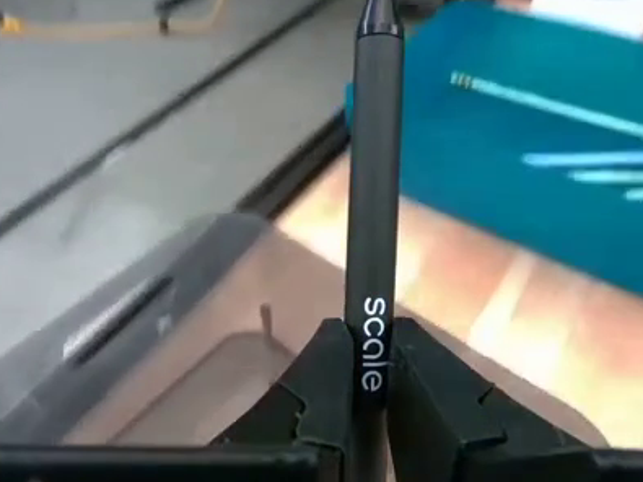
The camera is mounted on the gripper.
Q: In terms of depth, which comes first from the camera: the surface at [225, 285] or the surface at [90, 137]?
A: The surface at [225, 285].
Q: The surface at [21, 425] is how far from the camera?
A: 19.5cm.
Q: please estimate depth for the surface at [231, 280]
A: 31.6cm.
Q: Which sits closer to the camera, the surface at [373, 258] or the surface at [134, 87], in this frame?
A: The surface at [373, 258].
